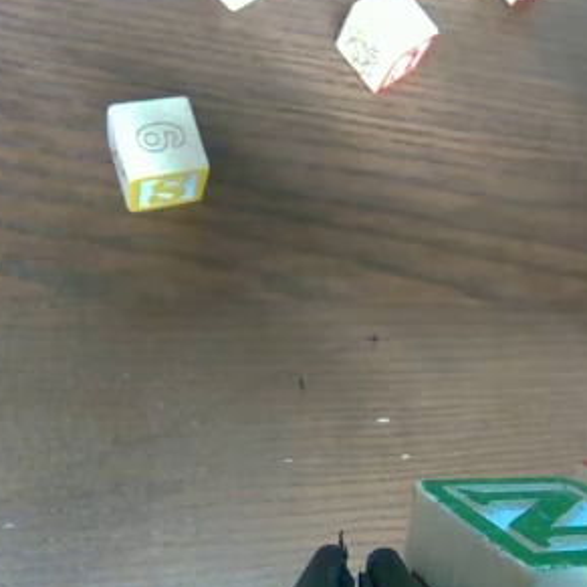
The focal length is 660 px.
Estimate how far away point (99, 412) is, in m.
0.242
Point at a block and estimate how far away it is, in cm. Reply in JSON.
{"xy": [152, 136], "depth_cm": 24.1}
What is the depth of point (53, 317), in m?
0.244
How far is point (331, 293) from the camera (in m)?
0.285
